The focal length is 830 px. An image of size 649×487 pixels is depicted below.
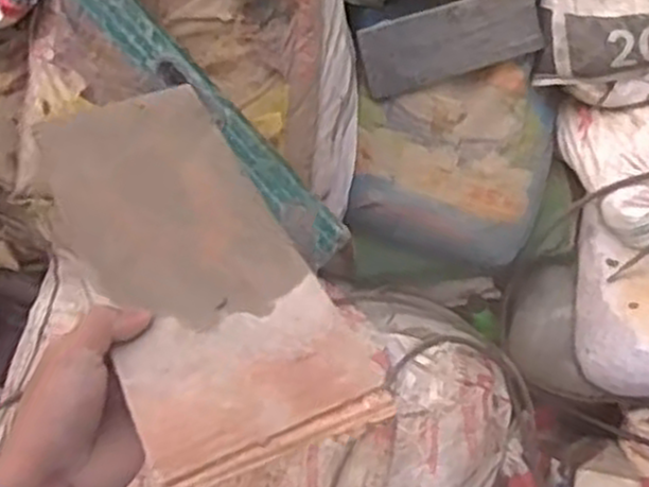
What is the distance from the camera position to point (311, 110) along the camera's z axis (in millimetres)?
1156

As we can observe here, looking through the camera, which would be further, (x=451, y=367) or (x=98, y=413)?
(x=451, y=367)

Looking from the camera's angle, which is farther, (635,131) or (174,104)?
(635,131)

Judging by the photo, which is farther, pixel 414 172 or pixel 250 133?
pixel 414 172

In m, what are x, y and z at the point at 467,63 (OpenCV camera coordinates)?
(0.221, -0.279, 1.267)

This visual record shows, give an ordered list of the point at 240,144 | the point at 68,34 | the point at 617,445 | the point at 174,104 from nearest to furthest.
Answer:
the point at 174,104, the point at 240,144, the point at 68,34, the point at 617,445

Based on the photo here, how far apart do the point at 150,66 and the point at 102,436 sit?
0.730 metres

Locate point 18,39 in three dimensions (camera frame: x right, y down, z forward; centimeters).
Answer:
(-45.7, -30.5, 123.5)

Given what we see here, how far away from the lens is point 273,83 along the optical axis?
1.129 m

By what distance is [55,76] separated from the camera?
115.4 cm

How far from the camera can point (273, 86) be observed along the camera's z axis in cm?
112.8

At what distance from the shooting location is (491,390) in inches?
55.53

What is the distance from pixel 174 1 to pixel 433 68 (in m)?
0.406

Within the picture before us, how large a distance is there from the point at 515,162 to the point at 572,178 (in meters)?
0.102

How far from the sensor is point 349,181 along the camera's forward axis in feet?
4.151

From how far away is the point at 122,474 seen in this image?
1.488ft

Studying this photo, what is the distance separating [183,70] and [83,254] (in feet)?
1.942

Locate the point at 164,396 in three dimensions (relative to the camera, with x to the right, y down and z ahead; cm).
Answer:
(-8.5, 8.1, 44.5)

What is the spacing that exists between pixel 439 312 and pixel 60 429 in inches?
40.65

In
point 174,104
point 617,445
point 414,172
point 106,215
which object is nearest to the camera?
point 106,215

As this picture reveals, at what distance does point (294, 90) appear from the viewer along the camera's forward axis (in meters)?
1.136

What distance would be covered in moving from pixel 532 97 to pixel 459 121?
5.66 inches

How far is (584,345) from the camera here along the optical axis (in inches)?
52.00
